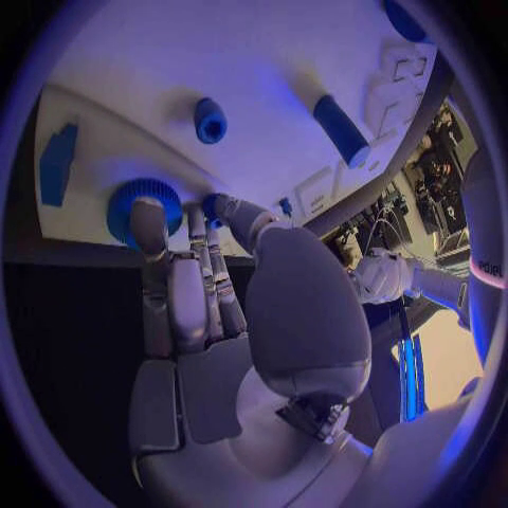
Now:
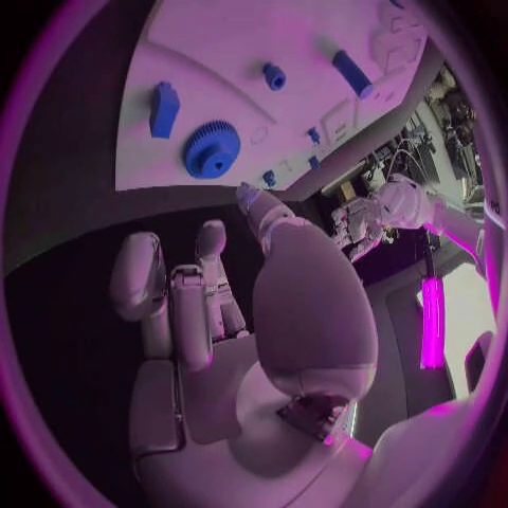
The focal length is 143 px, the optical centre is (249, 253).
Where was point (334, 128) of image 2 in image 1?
[311, 200]
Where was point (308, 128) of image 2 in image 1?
[279, 198]
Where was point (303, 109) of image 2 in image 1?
[271, 175]
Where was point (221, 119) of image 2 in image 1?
[152, 177]
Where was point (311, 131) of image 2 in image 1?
[283, 202]
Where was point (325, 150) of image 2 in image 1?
[298, 222]
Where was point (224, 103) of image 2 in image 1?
[152, 156]
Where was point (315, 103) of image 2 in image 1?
[289, 168]
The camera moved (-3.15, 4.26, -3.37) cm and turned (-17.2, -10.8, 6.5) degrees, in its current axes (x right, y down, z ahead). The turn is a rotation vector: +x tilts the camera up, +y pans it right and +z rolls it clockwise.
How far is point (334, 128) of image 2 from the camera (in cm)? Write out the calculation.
Match in image 1: (311, 200)
Lens distortion: too large to triangulate
Depth ≈ 18.5 cm
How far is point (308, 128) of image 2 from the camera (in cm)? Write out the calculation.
Match in image 1: (279, 198)
Lens distortion: too large to triangulate
Depth ≈ 17.6 cm
